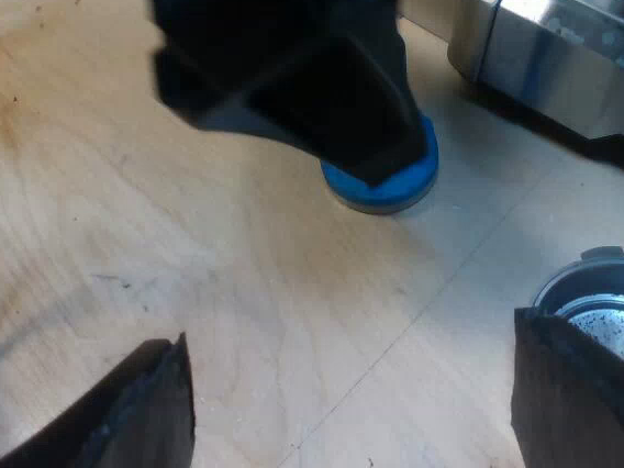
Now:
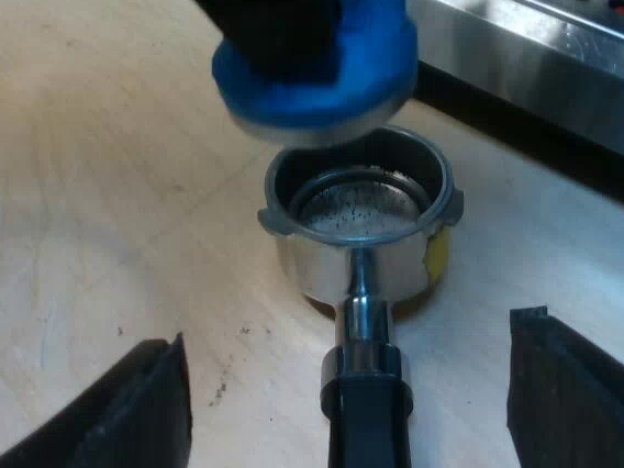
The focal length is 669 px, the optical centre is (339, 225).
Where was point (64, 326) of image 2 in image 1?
[317, 455]
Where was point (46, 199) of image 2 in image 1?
[276, 302]
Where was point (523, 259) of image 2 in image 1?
out of view
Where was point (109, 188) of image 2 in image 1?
[333, 290]
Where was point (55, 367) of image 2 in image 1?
out of view
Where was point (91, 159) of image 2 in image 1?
[310, 254]
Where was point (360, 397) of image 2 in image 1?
out of view
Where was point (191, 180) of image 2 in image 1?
[413, 282]
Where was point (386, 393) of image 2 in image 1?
out of view
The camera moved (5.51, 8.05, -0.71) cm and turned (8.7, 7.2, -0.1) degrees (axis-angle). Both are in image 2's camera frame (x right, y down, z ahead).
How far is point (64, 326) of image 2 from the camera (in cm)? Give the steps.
Match in image 1: (317, 455)
Lens distortion: small
Without the rotation = (317, 455) rotated by (-8.7, -7.2, 0.1) degrees = (227, 580)
Parallax in y = 580 - 326 = 254 px
Pixels from centre = 580 - 225 = 355 px
Depth = (focal length × move down - pixels from centre × move ahead) / parallax = (669 × 8.05 - 355 × (-0.71)) / 254 = (5385.45 - (-252.05)) / 254 = 5637.5 / 254 = 22.2 cm
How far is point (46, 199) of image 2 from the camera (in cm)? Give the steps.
Match in image 1: (276, 302)
Lens distortion: small
Without the rotation = (276, 302) rotated by (-8.7, -7.2, 0.1) degrees = (186, 410)
Parallax in y = 410 - 199 = 211 px
Pixels from centre = 410 - 225 = 185 px
Depth = (focal length × move down - pixels from centre × move ahead) / parallax = (669 × 8.05 - 185 × (-0.71)) / 211 = (5385.45 - (-131.35)) / 211 = 5516.8 / 211 = 26.1 cm
